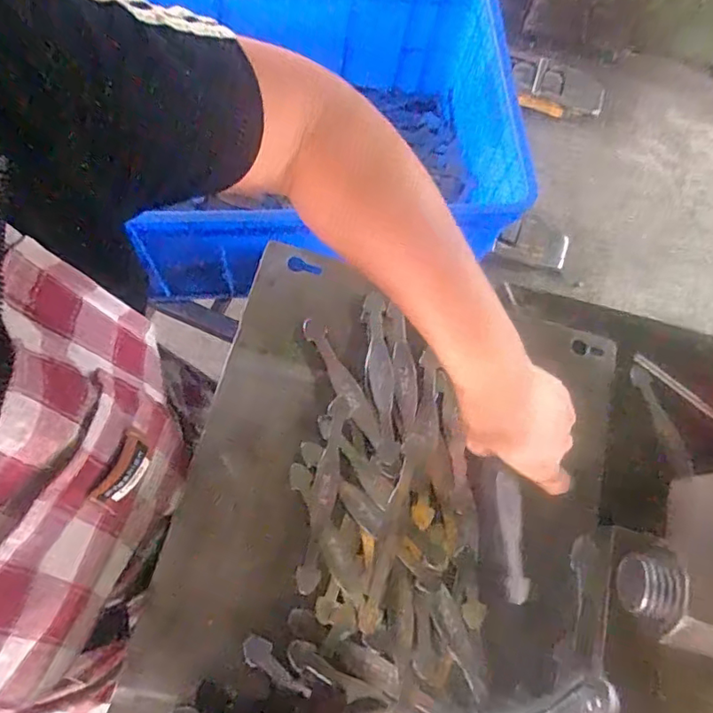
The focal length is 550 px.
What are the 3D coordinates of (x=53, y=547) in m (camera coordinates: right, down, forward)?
(-0.143, 0.090, 0.259)

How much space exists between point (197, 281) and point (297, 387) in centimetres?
26.6

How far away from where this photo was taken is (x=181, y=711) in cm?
37.7

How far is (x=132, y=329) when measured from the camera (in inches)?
12.29

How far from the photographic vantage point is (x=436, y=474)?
44.5cm

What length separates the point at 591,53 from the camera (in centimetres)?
161.0

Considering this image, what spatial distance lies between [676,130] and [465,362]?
1.719 meters

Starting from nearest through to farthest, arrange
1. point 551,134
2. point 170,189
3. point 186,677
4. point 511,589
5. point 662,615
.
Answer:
point 662,615, point 170,189, point 186,677, point 511,589, point 551,134

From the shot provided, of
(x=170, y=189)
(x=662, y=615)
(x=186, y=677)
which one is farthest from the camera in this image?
(x=186, y=677)

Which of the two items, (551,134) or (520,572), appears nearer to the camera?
(520,572)

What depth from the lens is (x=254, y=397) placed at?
440 millimetres

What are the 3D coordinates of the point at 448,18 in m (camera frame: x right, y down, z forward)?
(0.116, -0.428, 0.696)

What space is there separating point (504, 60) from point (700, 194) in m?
1.281

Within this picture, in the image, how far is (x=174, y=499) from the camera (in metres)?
0.373

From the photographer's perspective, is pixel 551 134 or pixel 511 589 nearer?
pixel 511 589

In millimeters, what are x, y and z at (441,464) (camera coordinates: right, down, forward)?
(69, 88, 448)

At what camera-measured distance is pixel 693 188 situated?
163.0 cm

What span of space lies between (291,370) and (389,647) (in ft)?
0.732

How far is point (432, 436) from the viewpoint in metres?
0.458

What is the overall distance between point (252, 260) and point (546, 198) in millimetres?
1118

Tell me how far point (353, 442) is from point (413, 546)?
93 mm

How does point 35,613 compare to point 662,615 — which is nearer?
point 662,615

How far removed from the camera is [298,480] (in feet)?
1.416
